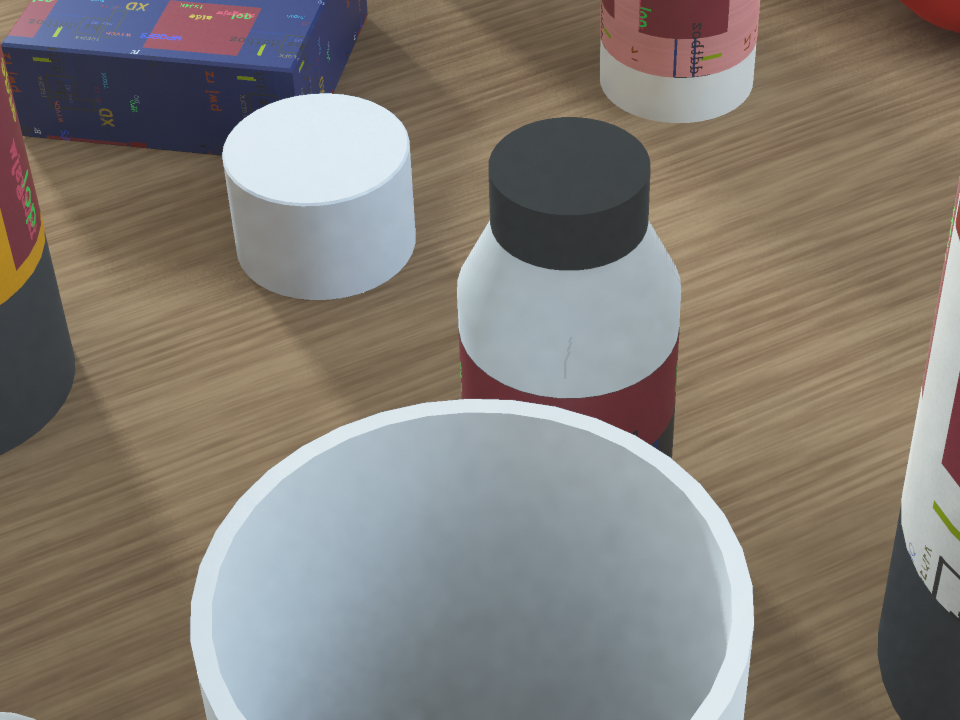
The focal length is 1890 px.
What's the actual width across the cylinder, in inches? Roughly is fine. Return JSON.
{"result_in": 2}
